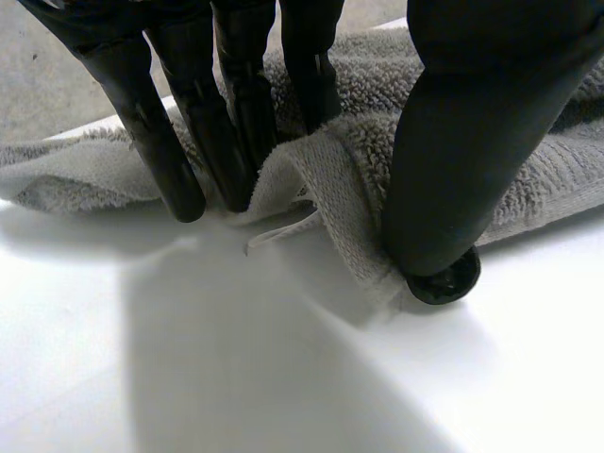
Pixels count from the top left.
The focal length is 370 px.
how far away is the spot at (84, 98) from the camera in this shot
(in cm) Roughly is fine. 54
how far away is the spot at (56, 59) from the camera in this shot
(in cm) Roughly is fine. 51
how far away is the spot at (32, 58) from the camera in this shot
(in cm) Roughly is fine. 50
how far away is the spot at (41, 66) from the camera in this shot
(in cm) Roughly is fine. 51
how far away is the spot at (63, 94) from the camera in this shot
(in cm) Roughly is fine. 53
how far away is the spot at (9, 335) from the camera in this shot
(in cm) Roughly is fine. 21
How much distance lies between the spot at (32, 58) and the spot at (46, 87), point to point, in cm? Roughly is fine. 4
